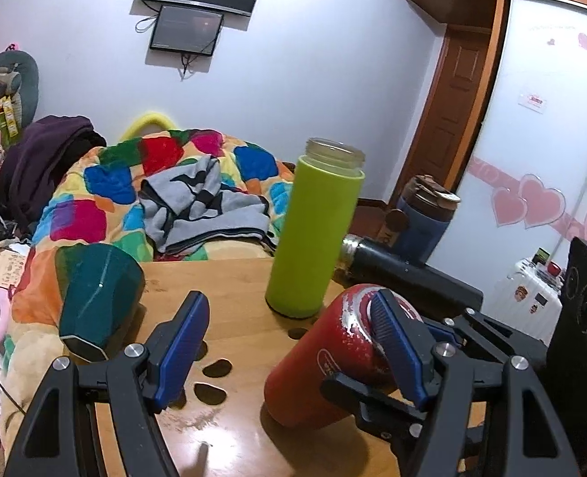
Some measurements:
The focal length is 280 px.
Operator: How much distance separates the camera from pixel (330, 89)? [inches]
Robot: 73.7 in
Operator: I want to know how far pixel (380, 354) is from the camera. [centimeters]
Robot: 10.7 cm
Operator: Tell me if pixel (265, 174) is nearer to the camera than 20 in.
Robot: nope
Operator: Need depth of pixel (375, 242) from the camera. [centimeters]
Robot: 35.8 cm
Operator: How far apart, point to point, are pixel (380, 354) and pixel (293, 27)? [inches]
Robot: 79.4 in
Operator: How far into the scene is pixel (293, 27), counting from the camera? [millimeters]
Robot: 1479 mm
